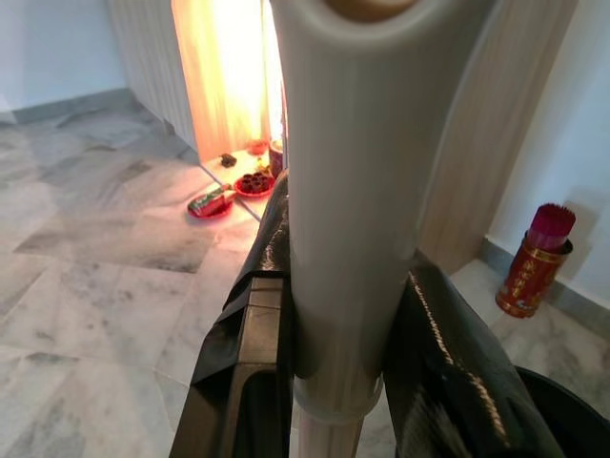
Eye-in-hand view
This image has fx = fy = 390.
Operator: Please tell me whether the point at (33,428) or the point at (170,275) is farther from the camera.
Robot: the point at (170,275)
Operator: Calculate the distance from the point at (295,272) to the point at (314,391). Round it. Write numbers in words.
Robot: three centimetres
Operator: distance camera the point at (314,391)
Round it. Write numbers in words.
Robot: nine centimetres
